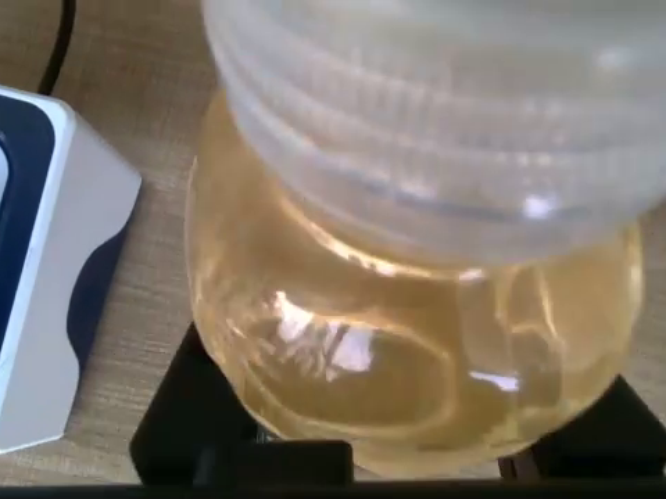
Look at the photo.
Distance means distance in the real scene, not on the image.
Any idea how far the spot at (115, 247) is from the spot at (49, 284)?
=> 0.037 metres
How far is the spot at (18, 463) from me, looking through this camera?
=> 0.151 metres
the depth at the spot at (58, 29)?
=> 0.184 metres
Is the spot at (28, 168) farther from the camera than the spot at (25, 82), or is it the other way around?
=> the spot at (25, 82)
Compute the norm of the vector from the spot at (174, 307) to the spot at (58, 29).
=> 0.127 metres
Which is further off, the spot at (115, 247) or the spot at (49, 284)?
=> the spot at (115, 247)
Estimate the camera's range to the spot at (174, 307).
=> 0.168 metres
